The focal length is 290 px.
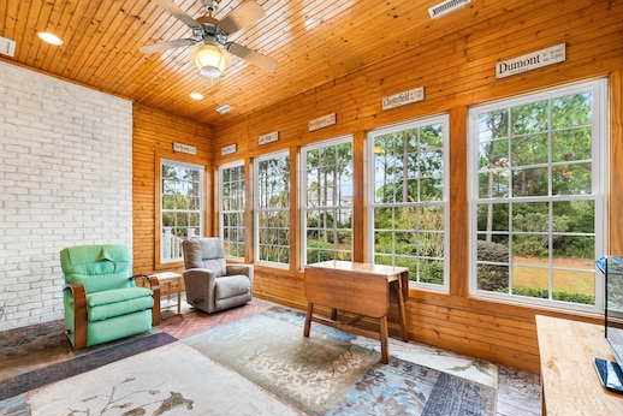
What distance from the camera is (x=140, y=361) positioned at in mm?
2385

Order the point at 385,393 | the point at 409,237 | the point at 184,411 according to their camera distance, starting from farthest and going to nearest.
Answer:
the point at 409,237
the point at 385,393
the point at 184,411

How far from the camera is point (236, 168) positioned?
17.3ft

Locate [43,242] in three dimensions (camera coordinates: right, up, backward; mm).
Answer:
(-3365, -430, -3350)

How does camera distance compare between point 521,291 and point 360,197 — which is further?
point 360,197

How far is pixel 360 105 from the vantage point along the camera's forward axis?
11.9 feet

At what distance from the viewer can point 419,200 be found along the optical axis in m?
3.25

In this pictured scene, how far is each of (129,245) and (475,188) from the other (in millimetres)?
4565

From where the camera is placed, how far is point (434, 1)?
2.56 meters

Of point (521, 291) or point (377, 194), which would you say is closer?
point (521, 291)

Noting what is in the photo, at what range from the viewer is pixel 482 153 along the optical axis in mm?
2920

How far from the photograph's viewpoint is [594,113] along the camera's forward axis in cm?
250

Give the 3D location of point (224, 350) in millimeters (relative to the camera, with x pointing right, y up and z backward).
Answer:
(-847, -1370, -2680)

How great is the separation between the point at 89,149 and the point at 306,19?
132 inches

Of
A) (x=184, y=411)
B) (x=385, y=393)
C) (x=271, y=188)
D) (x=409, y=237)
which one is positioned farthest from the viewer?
(x=271, y=188)

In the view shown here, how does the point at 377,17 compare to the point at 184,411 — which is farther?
the point at 377,17

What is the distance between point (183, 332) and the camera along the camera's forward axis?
10.1 ft

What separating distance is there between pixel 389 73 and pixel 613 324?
2909 mm

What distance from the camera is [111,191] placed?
4.00 meters

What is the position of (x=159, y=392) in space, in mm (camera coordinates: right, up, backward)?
(-1101, -1330, -1961)

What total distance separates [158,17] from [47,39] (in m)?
1.33

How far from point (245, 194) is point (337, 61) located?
8.19ft

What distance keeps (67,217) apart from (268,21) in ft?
11.4
